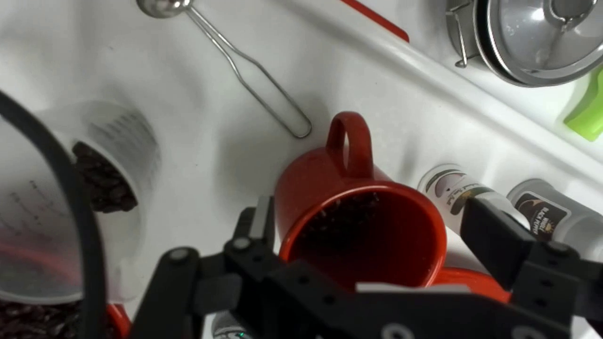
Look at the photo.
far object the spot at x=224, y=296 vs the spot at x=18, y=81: the spot at x=18, y=81
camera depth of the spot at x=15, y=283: 0.150 m
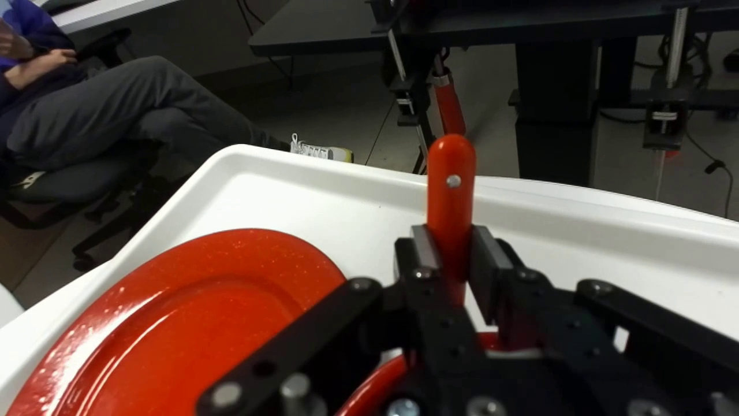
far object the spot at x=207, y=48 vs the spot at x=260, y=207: the spot at x=207, y=48
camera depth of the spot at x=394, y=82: 0.392 m
